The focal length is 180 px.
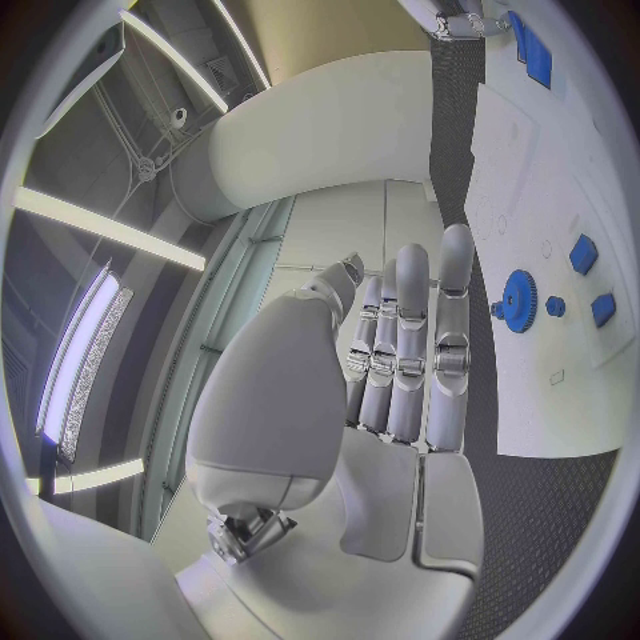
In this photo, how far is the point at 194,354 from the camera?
1586mm

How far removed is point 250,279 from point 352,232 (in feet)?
3.616

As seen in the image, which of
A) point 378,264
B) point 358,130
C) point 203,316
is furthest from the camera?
point 203,316

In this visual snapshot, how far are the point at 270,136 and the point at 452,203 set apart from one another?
1166 mm

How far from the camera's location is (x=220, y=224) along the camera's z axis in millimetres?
1779

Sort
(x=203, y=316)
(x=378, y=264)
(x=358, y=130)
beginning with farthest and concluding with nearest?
(x=203, y=316)
(x=378, y=264)
(x=358, y=130)

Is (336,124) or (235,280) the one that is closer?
(336,124)

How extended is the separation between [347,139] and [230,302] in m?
1.610

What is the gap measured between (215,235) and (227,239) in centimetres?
19.1

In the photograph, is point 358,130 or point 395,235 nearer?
point 358,130

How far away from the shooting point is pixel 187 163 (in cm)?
114.4

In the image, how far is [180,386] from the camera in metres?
1.468

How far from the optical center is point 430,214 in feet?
3.844

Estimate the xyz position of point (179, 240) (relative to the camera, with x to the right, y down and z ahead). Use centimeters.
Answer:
(-159.8, -71.6, 156.3)

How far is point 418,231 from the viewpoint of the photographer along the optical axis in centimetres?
116.1

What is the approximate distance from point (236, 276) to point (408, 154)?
1837 millimetres

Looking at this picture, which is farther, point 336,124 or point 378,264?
point 378,264

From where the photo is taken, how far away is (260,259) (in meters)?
1.823

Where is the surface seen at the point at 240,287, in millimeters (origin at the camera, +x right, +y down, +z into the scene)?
(-869, -285, 1781)

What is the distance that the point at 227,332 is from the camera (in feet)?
5.383

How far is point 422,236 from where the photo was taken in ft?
3.736

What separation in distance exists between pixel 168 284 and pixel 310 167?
1.750m

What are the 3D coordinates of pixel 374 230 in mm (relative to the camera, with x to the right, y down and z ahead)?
(391, -559, 1287)
